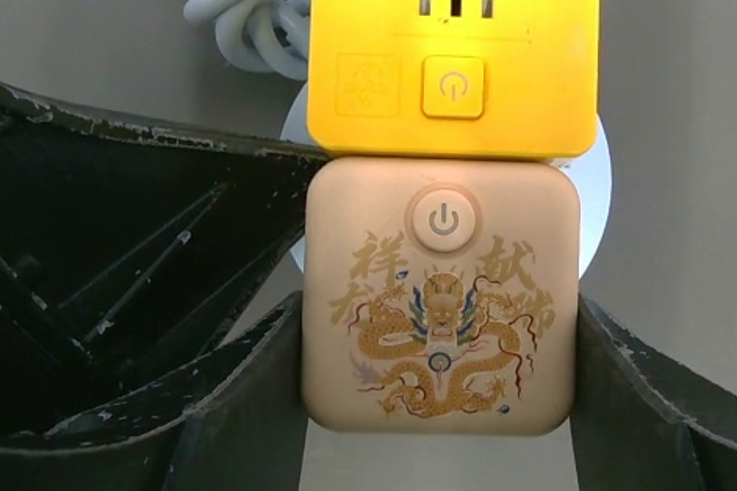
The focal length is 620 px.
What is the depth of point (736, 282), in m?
0.216
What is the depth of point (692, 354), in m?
0.215
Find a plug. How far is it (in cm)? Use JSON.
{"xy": [452, 47], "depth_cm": 12.3}
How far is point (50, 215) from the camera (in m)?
0.112
